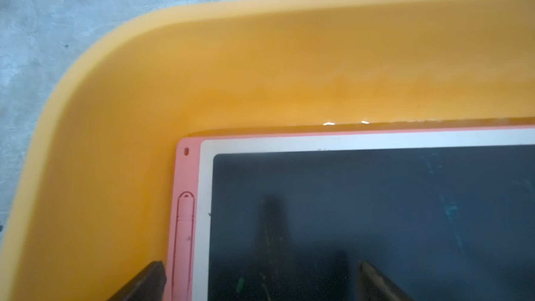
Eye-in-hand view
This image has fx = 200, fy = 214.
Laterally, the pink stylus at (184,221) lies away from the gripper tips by 4.4 centimetres left.
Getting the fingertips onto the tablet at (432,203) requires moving 9.4 centimetres right, 1.7 centimetres up and 2.4 centimetres forward.
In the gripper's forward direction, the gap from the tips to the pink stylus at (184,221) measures 2.5 centimetres.
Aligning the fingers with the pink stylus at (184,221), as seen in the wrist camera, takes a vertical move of 0.4 centimetres up.
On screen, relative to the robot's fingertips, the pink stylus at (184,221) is higher.
